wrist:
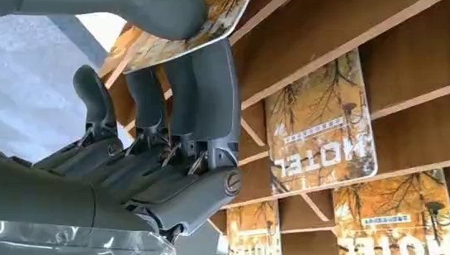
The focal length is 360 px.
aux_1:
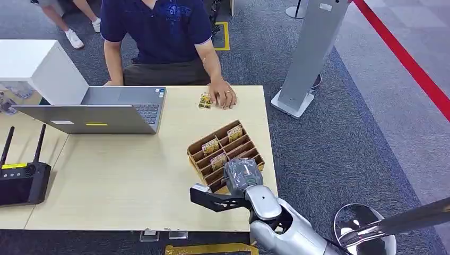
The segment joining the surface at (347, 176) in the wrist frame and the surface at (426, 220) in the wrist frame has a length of 5.5cm.
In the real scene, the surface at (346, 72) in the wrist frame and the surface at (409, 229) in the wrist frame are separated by 8.8cm, point to point.
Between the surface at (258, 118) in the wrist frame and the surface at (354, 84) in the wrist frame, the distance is 7.2cm.
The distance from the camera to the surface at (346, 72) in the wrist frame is 17.0cm.
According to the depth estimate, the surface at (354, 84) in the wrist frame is 16.5cm from the camera.
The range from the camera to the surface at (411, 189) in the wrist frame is 18.9cm.
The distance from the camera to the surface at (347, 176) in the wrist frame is 16.0cm.
